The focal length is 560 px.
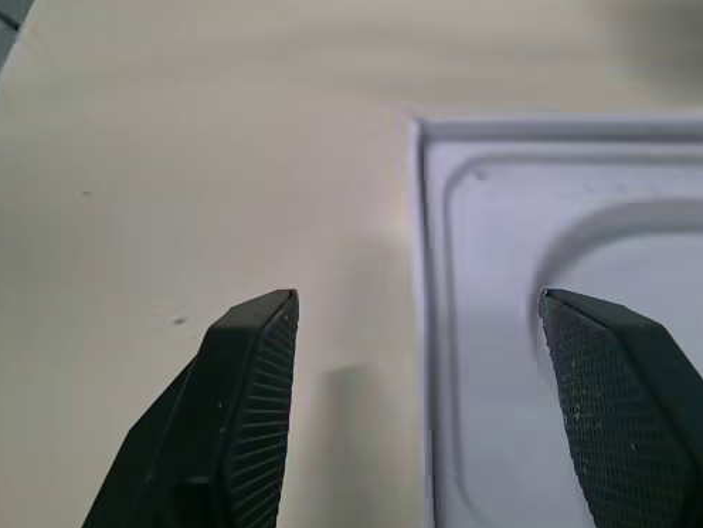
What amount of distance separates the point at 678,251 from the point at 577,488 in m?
0.06

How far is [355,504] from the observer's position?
0.10 m

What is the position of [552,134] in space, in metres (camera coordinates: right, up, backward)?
(0.050, 0.032, -0.137)

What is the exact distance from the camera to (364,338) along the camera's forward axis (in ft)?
0.39

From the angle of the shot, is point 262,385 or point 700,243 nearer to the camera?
point 262,385

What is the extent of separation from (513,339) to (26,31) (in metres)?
0.19

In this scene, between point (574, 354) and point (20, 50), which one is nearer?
point (574, 354)

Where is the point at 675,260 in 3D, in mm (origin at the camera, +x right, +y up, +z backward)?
(71, 1, -119)

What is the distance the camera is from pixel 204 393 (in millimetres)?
67

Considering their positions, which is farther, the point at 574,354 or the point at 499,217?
the point at 499,217

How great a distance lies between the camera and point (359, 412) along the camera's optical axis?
111 mm

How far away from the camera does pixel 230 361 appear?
2.81 inches

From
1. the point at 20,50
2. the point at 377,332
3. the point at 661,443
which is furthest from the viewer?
the point at 20,50

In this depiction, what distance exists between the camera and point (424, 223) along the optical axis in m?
0.13

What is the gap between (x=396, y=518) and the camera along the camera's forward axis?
99 mm

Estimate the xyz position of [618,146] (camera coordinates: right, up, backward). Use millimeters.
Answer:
(65, 28, -133)

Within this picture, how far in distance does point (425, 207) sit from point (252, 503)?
8.2 centimetres

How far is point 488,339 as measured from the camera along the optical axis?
0.11m

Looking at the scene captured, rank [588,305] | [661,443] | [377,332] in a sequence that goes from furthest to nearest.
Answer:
[377,332], [588,305], [661,443]

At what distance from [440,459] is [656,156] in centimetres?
8.8

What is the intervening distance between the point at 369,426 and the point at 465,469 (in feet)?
0.07

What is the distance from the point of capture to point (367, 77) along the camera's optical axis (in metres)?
0.16

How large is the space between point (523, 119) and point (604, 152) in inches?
0.83
